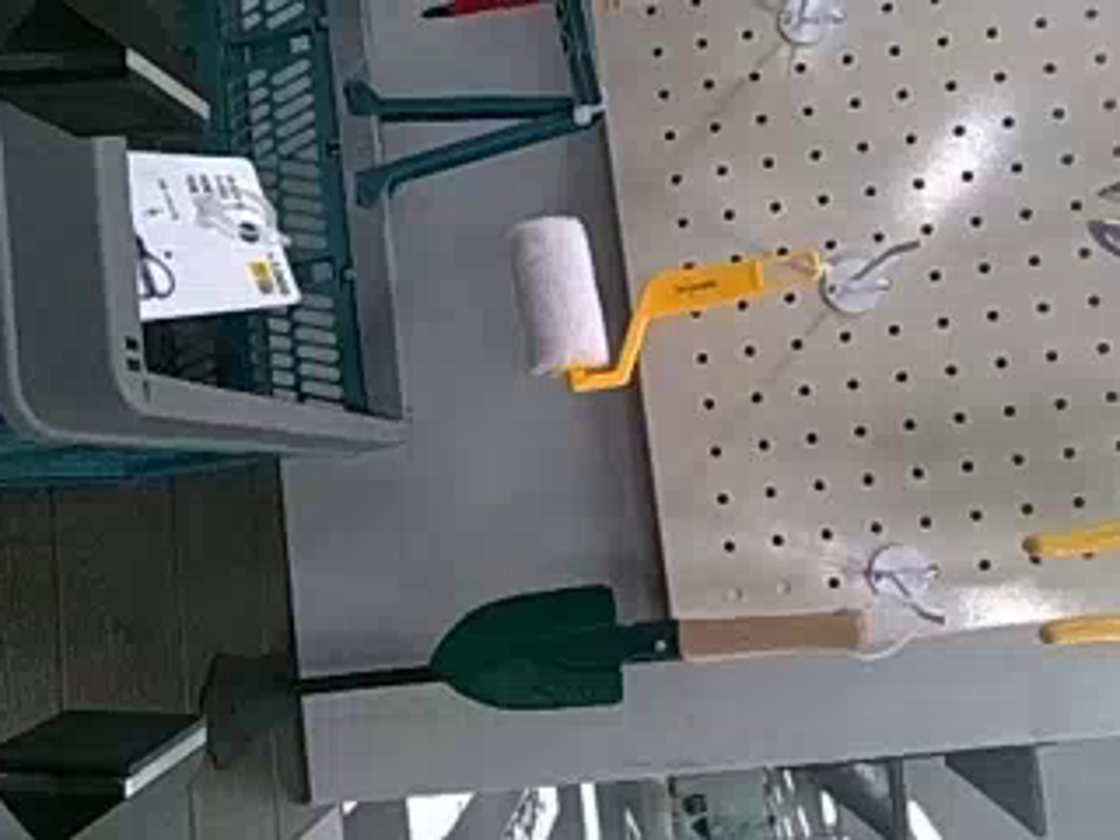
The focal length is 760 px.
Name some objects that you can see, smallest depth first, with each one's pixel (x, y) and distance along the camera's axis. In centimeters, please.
- white product package: [208, 236], 34.2 cm
- clear suction cup hook: [246, 218], 36.1 cm
- yellow paint roller: [558, 299], 37.9 cm
- clear suction cup hook: [901, 572], 44.4 cm
- clear suction cup hook: [859, 281], 45.9 cm

